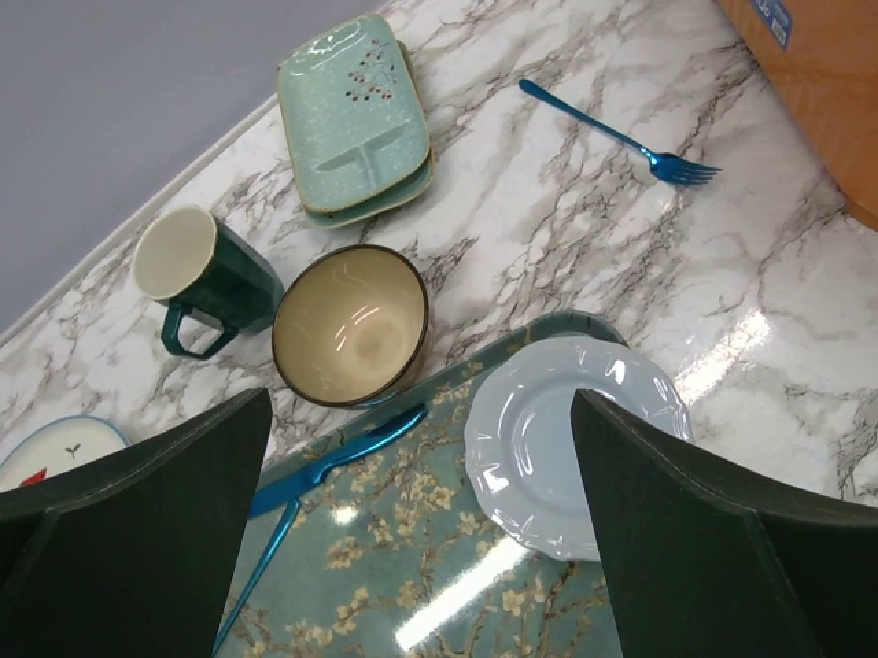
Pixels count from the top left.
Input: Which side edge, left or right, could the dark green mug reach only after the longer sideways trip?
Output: right
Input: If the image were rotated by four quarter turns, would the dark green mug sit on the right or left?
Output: left
